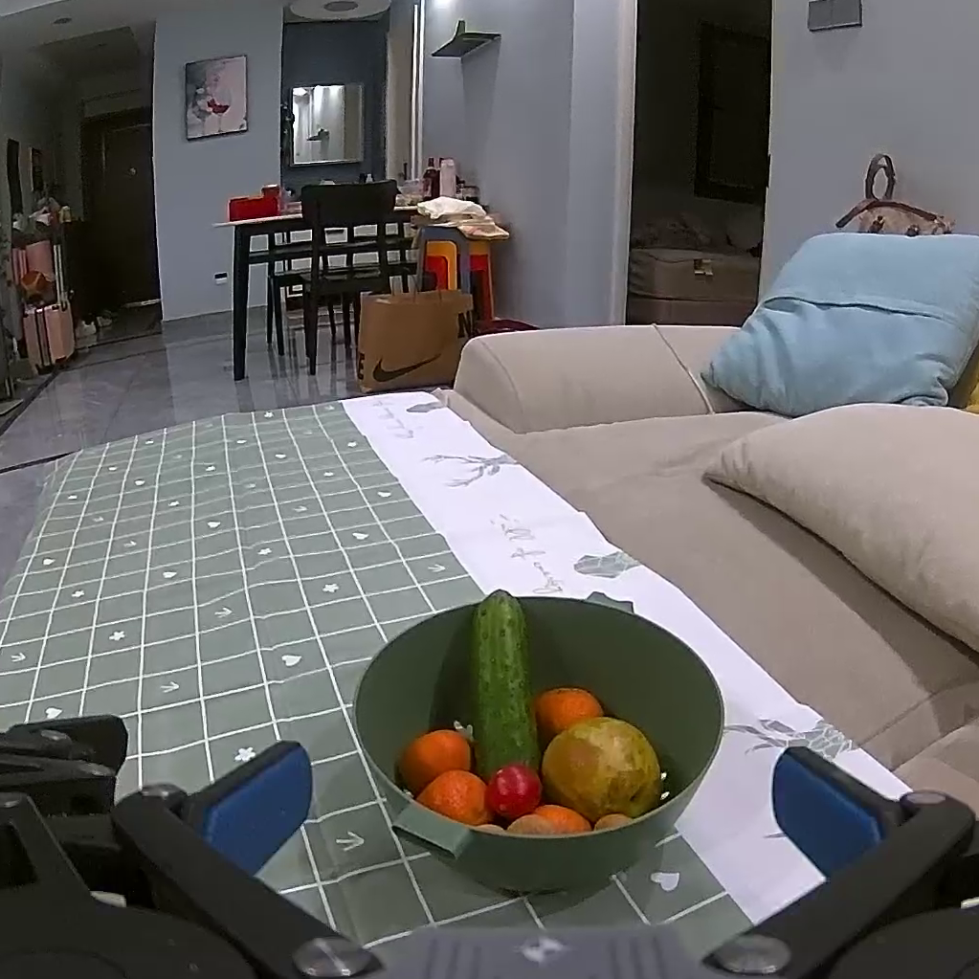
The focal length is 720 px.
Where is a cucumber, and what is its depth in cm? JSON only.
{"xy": [499, 632], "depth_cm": 41.4}
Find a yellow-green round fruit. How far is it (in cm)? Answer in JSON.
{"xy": [600, 766], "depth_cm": 35.7}
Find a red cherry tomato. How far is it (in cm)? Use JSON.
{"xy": [515, 792], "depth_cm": 34.8}
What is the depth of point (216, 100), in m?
3.624
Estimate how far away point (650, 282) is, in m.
3.413
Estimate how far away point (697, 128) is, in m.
4.044
